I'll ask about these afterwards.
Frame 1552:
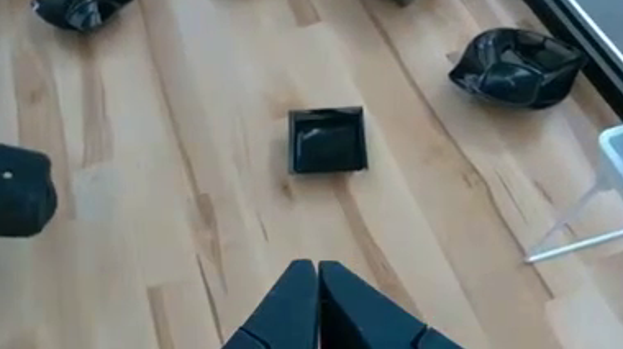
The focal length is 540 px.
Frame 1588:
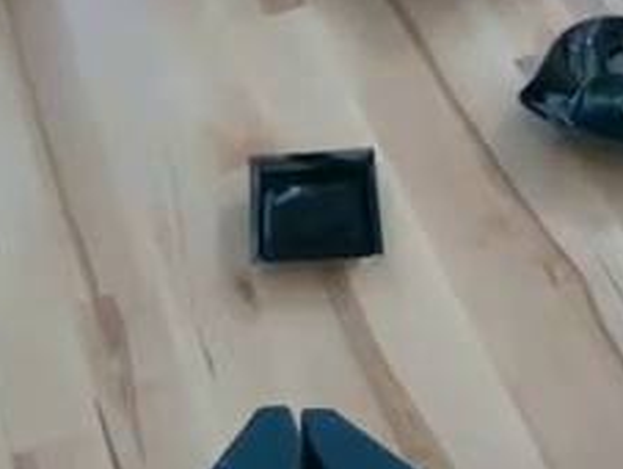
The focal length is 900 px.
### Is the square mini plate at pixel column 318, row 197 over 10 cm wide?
No

